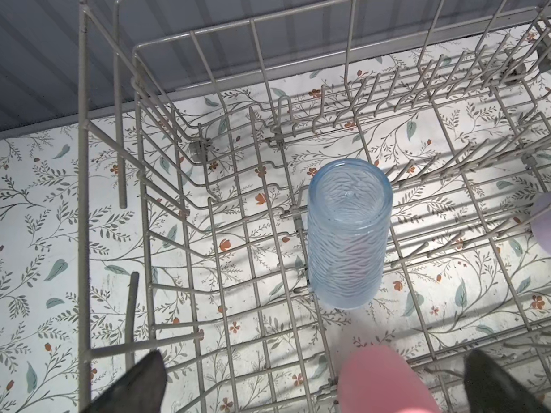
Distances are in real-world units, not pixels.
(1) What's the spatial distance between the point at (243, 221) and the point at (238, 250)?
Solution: The segment joining the point at (243, 221) and the point at (238, 250) has a length of 4 cm.
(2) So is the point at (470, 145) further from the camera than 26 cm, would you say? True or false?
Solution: True.
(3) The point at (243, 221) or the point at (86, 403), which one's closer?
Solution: For the point at (86, 403) versus the point at (243, 221), closer to the camera is the point at (86, 403).
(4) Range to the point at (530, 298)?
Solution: The point at (530, 298) lies at roughly 33 cm from the camera.
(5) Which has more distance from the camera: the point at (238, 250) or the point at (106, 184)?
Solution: In terms of distance to the camera, between the point at (106, 184) and the point at (238, 250) the larger belongs to the point at (106, 184).
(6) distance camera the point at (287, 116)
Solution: In this image, the depth of the point at (287, 116) is roughly 46 cm.
